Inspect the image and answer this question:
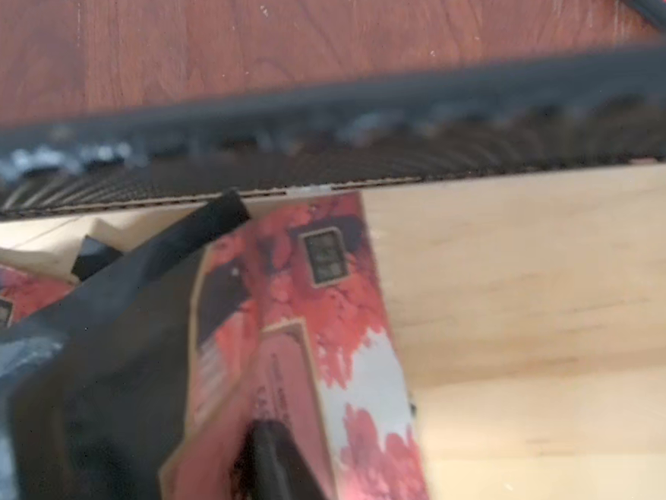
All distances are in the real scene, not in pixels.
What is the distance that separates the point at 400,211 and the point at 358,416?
0.129ft

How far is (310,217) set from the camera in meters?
0.105

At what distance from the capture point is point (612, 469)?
5.14 inches

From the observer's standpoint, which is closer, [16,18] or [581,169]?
[581,169]

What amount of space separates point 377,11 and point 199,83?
0.102 metres

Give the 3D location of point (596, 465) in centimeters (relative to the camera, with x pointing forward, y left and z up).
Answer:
(13.0, -5.0, -3.9)

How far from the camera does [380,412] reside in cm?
11.2

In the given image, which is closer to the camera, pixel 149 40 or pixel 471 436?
pixel 471 436

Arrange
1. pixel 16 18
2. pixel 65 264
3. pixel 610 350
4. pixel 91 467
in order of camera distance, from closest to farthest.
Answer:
pixel 91 467 → pixel 65 264 → pixel 610 350 → pixel 16 18

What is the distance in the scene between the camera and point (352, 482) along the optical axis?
0.109 meters

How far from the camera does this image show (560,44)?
0.971ft

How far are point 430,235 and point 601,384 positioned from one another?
0.043m

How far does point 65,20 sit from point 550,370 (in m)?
0.264

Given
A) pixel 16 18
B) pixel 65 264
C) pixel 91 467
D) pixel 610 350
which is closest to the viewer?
pixel 91 467

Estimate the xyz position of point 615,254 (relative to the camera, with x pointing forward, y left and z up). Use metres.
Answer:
(0.125, -0.054, 0.001)

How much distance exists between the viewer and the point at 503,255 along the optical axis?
0.121 meters

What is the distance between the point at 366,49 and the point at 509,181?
18.3 centimetres

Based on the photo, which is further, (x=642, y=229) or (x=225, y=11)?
(x=225, y=11)

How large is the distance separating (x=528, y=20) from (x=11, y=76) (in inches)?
11.12

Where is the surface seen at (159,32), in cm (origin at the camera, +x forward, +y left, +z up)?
(25.7, 9.4, 11.2)

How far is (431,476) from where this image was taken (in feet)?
0.411

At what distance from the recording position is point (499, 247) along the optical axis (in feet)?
0.397

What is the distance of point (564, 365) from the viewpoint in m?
0.126
